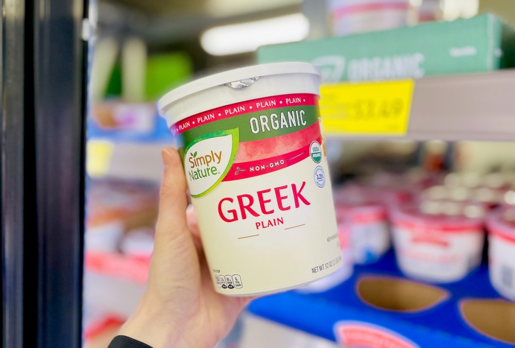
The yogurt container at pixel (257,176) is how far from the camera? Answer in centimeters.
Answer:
41.3 cm
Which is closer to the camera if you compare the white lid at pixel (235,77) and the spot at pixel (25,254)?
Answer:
the white lid at pixel (235,77)
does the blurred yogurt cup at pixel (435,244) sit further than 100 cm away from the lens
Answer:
no
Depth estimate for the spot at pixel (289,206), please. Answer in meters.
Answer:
0.418 m
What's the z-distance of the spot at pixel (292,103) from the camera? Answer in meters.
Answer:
0.422 m
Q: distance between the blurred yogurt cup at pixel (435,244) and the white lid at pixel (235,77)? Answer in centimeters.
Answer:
30.5 cm
